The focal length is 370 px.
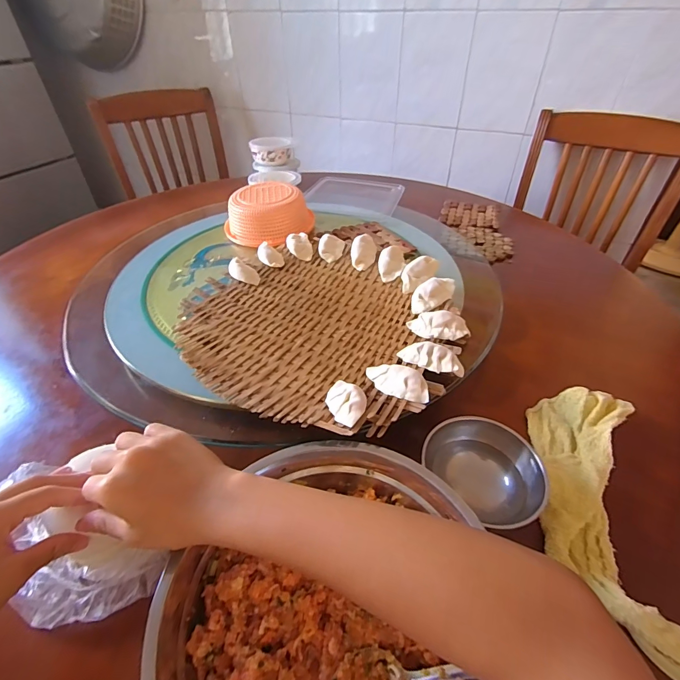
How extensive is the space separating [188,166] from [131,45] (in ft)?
1.66

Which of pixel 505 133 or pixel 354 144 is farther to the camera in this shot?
pixel 354 144

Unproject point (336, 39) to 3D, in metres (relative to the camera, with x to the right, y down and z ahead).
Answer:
(-0.010, -0.957, 1.193)

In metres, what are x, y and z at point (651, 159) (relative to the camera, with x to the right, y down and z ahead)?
(0.845, -0.488, 1.013)

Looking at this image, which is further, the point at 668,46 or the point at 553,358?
the point at 668,46

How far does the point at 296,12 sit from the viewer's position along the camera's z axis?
119.5cm

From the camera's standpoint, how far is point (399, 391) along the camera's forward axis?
39.2 cm

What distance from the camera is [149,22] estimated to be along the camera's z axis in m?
1.42

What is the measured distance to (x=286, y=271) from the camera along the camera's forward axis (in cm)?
60.7

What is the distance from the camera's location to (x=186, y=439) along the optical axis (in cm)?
29.0

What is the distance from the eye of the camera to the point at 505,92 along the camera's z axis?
1114 millimetres

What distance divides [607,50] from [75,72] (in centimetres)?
183.4

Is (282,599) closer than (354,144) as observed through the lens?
Yes

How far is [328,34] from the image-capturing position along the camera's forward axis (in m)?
1.20

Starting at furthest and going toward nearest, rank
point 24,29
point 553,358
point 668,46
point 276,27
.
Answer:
1. point 24,29
2. point 276,27
3. point 668,46
4. point 553,358

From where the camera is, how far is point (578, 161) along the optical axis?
3.594ft

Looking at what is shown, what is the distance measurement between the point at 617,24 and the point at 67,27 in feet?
5.85

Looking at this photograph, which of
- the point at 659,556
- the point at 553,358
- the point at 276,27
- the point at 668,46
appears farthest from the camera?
the point at 276,27

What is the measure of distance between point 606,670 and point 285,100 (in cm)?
161.3

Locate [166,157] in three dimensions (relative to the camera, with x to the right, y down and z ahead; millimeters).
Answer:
(-654, -689, 1411)

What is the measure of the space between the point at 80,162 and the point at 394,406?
1.85 m

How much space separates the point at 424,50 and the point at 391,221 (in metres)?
0.74

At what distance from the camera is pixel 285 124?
1430 millimetres
